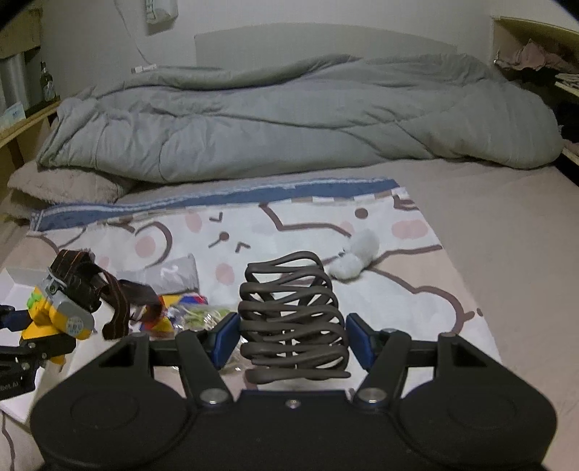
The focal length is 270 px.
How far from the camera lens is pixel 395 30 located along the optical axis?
788mm

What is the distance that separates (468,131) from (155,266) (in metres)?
0.832

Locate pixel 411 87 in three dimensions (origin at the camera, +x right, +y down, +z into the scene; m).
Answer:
(0.381, -0.542, 0.710)

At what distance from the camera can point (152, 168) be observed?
23.15 inches

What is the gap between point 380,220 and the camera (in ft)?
1.505

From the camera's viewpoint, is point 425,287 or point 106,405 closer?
point 106,405

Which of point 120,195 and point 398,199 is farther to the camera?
point 120,195

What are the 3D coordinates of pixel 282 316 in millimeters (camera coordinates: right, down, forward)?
(-6, 32, 134)

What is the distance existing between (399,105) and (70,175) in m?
0.897

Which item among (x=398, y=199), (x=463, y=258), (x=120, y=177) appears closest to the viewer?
(x=463, y=258)

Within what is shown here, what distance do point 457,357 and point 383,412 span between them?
0.122 ft

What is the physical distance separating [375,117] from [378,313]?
511 mm

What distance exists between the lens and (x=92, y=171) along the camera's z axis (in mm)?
554

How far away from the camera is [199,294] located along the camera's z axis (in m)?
0.365

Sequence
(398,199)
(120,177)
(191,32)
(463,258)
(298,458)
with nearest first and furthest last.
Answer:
1. (298,458)
2. (463,258)
3. (398,199)
4. (120,177)
5. (191,32)

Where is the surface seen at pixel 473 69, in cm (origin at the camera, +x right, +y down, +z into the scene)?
(72.5, -74.5, 72.6)

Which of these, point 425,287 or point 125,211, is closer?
point 425,287

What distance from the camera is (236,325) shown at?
12.6 centimetres

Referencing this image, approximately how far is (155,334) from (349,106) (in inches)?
25.41

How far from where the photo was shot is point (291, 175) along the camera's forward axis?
2.051 ft

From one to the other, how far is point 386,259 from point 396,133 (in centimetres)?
40.3

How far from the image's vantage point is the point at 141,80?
0.656 m

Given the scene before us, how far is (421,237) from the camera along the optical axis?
0.406 metres
